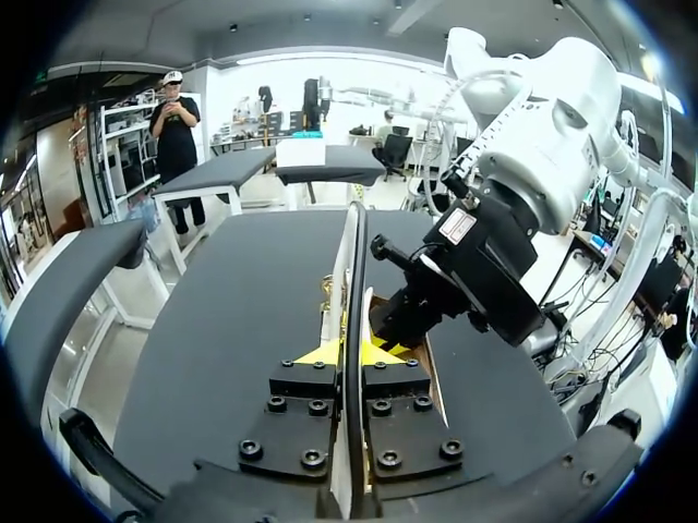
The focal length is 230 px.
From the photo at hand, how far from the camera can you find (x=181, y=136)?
4.849ft

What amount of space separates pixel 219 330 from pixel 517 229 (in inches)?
17.00

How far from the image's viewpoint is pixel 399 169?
14.816 feet

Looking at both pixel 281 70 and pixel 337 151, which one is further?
pixel 281 70

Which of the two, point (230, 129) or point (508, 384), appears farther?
point (230, 129)

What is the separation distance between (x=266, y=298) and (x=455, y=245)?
355 mm

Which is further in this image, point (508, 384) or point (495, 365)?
point (495, 365)

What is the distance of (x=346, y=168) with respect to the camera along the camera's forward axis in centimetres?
141.3

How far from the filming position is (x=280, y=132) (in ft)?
14.36

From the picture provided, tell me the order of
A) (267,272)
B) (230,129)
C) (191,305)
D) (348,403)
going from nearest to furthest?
(348,403), (191,305), (267,272), (230,129)

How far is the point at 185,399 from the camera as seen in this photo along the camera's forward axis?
224mm

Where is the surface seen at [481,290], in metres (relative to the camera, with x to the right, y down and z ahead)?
(0.100, 0.024, 0.152)

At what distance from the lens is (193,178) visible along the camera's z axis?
1.33 m

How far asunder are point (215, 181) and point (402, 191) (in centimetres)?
317.8

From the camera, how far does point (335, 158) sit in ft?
5.47

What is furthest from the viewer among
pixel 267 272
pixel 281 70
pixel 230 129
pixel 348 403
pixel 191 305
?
pixel 230 129

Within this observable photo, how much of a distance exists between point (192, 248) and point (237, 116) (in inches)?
170.07

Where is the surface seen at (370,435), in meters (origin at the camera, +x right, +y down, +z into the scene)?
(0.007, 0.055, 0.056)

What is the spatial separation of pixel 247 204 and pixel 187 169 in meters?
1.31

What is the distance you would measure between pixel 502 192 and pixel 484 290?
93mm

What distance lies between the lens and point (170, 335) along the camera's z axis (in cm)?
31.2

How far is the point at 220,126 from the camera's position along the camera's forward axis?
14.188 feet

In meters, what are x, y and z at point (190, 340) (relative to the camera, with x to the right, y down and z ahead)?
(-0.273, 0.141, 0.311)
